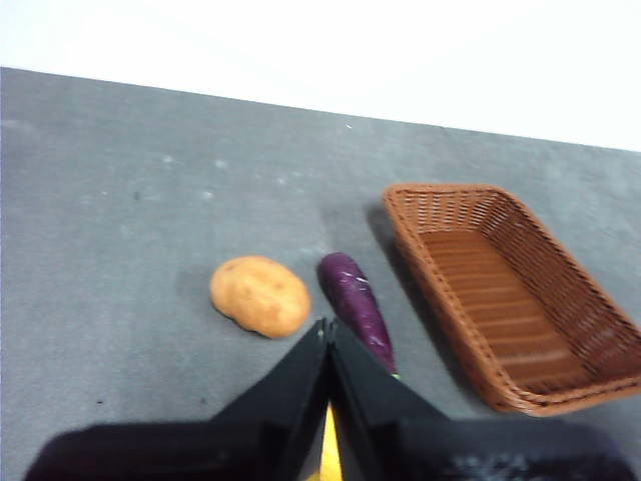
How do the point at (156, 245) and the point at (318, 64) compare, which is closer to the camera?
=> It's the point at (156, 245).
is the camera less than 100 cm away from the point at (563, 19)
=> Yes
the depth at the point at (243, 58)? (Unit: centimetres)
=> Depth: 72.0 cm.
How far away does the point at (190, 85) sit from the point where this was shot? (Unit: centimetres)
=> The camera is 73.0 cm from the point at (190, 85).
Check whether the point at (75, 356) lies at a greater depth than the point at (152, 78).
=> No
